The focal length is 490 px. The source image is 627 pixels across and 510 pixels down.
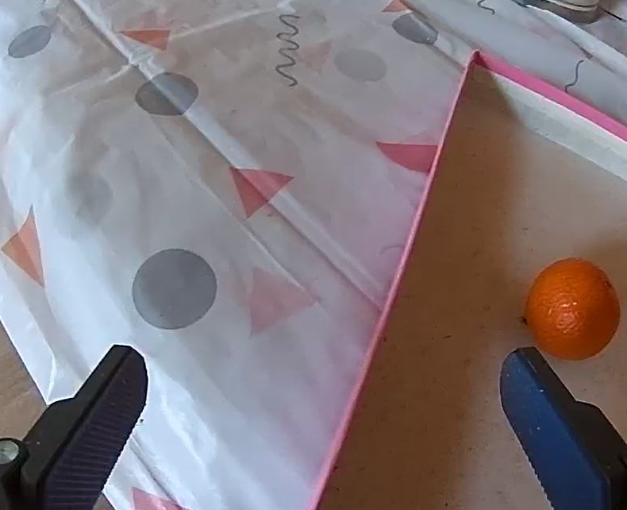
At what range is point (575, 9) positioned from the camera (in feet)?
1.185

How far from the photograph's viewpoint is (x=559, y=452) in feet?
0.263

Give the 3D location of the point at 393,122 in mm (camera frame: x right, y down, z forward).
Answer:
(41, -67, 240)

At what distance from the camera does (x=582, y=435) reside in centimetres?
7.6

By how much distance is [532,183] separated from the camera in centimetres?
23.1

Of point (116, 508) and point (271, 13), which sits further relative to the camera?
point (271, 13)

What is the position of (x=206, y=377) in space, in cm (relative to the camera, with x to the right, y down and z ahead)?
(-3.6, 4.2, 15.8)

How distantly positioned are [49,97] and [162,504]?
0.188 meters

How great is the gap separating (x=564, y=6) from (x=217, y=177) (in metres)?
0.367

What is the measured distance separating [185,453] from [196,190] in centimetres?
10.2

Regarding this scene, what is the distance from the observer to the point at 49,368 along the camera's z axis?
0.174 meters

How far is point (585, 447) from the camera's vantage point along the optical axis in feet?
0.238

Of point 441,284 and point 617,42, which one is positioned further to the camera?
point 617,42

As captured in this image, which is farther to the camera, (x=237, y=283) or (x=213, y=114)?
(x=213, y=114)

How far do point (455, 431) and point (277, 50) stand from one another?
21.2 cm

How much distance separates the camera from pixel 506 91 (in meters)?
0.246

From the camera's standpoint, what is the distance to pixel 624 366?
18.5cm
